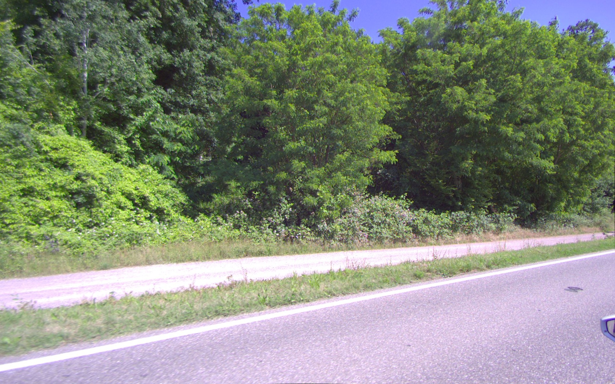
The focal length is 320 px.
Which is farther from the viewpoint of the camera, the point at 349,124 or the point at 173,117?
the point at 173,117

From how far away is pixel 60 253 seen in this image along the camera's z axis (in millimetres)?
8396

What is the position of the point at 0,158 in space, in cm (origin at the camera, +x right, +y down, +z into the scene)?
(-885, -99, 902)

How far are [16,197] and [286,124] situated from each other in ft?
29.1

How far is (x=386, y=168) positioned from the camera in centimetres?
1685

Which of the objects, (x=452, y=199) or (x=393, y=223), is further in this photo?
(x=452, y=199)

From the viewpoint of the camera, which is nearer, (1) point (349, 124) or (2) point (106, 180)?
(2) point (106, 180)

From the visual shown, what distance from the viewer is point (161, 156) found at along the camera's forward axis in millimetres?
14618

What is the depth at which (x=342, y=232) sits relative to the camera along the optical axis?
11871 mm

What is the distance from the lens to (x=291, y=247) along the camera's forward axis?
1076cm

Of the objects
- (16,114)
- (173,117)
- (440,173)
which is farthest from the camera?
(173,117)

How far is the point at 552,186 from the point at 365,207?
1472 cm

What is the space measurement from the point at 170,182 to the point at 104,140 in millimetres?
2956

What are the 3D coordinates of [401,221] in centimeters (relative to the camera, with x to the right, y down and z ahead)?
(396, 114, 1367)

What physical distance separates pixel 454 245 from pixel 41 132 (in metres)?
15.4

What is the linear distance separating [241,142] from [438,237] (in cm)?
1022

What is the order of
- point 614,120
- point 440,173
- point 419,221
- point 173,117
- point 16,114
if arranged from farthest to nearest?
point 614,120 → point 173,117 → point 440,173 → point 419,221 → point 16,114

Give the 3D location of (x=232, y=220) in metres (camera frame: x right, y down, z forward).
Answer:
(-3.10, 1.00, 12.68)

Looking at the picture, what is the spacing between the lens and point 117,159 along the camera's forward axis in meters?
12.6

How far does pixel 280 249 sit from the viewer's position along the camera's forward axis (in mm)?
10464

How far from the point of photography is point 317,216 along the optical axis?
11910 millimetres

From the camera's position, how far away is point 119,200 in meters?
11.1

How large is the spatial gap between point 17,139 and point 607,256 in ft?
53.5
